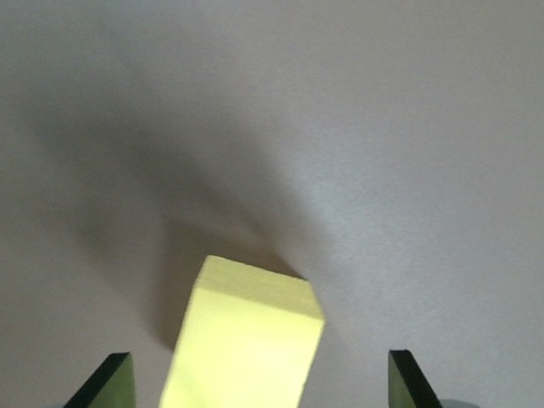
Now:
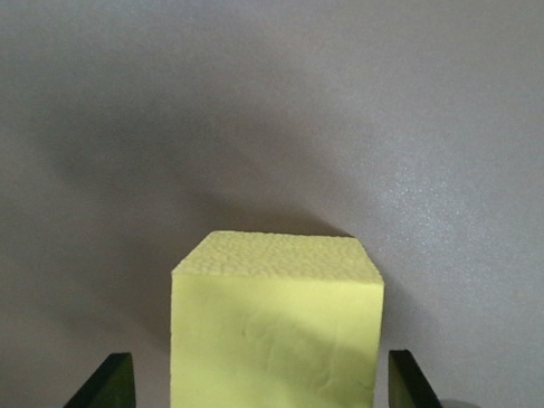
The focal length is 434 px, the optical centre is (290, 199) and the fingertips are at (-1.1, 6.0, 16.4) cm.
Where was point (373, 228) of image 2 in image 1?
[320, 274]
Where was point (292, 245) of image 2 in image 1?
[266, 279]
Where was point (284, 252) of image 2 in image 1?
[261, 284]
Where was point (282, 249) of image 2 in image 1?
[260, 281]
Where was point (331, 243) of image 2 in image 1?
[291, 282]
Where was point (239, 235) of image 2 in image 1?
[229, 262]
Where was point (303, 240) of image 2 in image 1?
[272, 276]
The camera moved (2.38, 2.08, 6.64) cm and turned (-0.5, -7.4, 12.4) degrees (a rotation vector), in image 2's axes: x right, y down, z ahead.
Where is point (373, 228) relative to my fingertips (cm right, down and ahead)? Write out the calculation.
In image 1: (320, 274)
Lens distortion: small
Corrected for the turn = (320, 274) rotated by (0.5, 7.4, -12.4) degrees = (392, 257)
Shift in y = 257 - 228 = 29 px
Pixels from centre = 257 - 199 = 58 px
Depth = (focal length · move down - pixels from centre · move ahead) / shift = (434 · 2.08 - 58 · 6.64) / 29 = (902.72 - 385.12) / 29 = 517.6 / 29 = 17.8 cm
Right of the camera = (x - centre x) · depth / focal length = (373 - 290) · 17.8 / 434 = 3.4 cm
Down from the camera = (y - centre y) · depth / focal length = (228 - 199) · 17.8 / 434 = 1.2 cm
Offset = (right, down, depth) - fingertips = (3.4, 1.2, 17.8) - (-1.1, 6.0, 16.4) = (4.5, -4.8, 1.4) cm
Between the fingers? no
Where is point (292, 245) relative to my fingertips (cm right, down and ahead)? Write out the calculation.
In image 1: (266, 279)
Lens distortion: small
Corrected for the turn = (266, 279) rotated by (0.5, 7.4, -12.4) degrees = (339, 273)
Shift in x = 339 - 292 = 47 px
Pixels from centre = 339 - 290 = 49 px
Depth = (focal length · move right - pixels from centre · move ahead) / shift = (434 · 2.38 - 49 · 6.64) / 47 = (1032.92 - 325.36) / 47 = 707.56 / 47 = 15.1 cm
Right of the camera = (x - centre x) · depth / focal length = (292 - 290) · 15.1 / 434 = 0.1 cm
Down from the camera = (y - centre y) · depth / focal length = (245 - 199) · 15.1 / 434 = 1.6 cm
Offset = (right, down, depth) - fingertips = (0.1, 1.6, 15.1) - (-1.1, 6.0, 16.4) = (1.2, -4.4, -1.3) cm
Between the fingers? no
